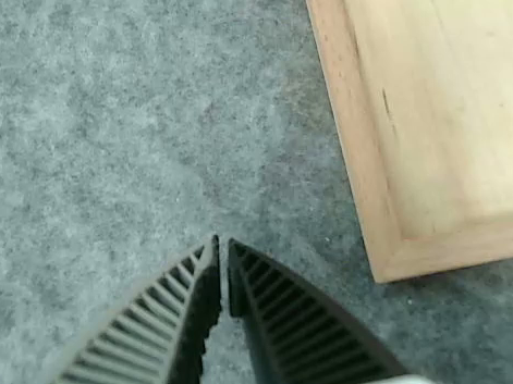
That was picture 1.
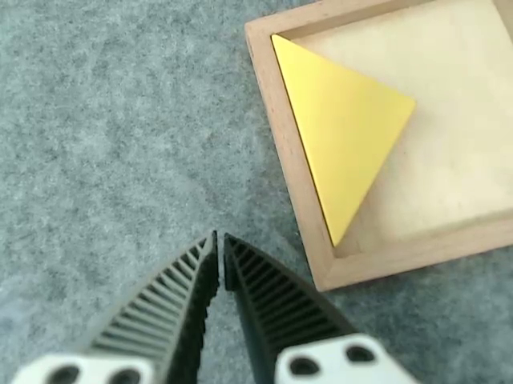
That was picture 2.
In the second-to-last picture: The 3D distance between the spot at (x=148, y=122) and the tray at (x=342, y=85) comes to 2.3 in.
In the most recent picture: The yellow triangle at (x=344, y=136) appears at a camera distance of 5.4 in.
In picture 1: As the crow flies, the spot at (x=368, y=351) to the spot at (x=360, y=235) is 2.1 in.
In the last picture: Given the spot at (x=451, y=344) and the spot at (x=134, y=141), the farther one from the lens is the spot at (x=134, y=141).
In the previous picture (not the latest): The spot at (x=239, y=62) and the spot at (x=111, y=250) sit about 2.7 in from each other.
